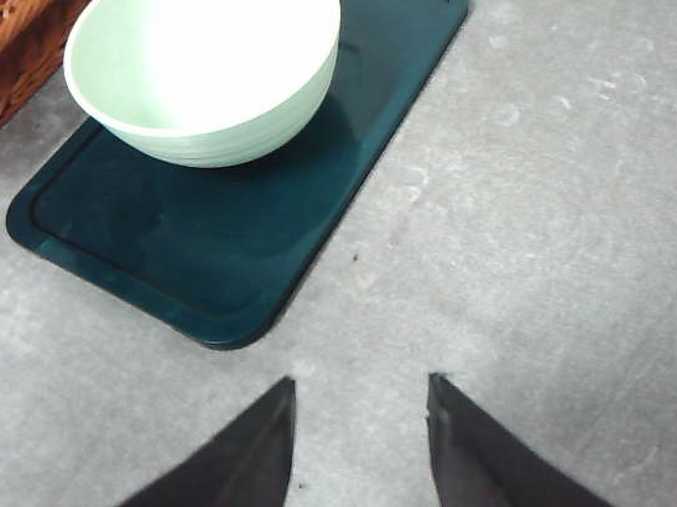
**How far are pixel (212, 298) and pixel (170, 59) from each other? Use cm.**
About 14.2 centimetres

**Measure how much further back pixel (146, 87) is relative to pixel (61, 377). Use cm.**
About 4.5 centimetres

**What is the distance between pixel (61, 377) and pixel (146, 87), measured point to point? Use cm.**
About 15.6 centimetres

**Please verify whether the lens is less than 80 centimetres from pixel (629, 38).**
Yes

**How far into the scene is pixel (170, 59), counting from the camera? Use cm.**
About 31.7 centimetres

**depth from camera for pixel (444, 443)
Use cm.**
About 10.2 centimetres

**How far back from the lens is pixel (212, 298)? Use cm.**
About 26.9 centimetres

